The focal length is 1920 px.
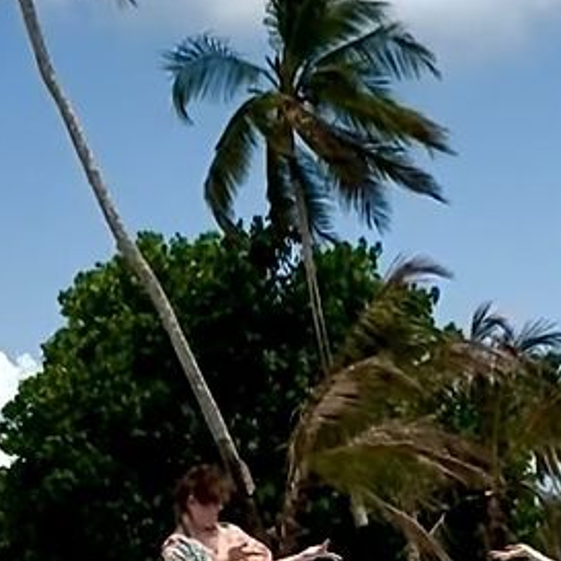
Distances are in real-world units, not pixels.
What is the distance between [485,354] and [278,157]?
24.0 feet

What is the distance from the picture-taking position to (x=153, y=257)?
41.3 m

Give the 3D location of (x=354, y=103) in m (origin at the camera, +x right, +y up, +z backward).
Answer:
(1.31, 3.13, -33.85)

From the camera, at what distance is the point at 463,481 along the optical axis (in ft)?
95.2

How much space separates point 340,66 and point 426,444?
30.7 ft

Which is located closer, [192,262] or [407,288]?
[407,288]

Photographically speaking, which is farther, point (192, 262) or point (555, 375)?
point (192, 262)

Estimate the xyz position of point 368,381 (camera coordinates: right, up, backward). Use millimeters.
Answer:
(1269, -1447, -27539)

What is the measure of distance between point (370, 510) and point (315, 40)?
29.4 ft

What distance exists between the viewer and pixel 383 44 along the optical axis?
34.3 m

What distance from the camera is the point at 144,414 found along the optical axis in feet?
130

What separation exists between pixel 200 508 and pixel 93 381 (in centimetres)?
3223

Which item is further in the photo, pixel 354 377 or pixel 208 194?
pixel 208 194

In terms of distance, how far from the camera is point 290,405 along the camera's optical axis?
1537 inches

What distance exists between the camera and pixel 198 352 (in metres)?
39.7

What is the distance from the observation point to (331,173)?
34776 millimetres

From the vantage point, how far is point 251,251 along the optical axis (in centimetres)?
4045

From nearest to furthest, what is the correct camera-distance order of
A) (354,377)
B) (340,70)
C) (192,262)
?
(354,377), (340,70), (192,262)

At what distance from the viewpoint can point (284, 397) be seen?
39044 millimetres

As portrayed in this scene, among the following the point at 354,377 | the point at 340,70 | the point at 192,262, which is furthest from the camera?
the point at 192,262

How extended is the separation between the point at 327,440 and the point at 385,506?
10.3 ft

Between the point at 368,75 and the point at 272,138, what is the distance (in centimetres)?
207

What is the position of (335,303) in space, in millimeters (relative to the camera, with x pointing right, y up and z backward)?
(1181, -482, -40814)
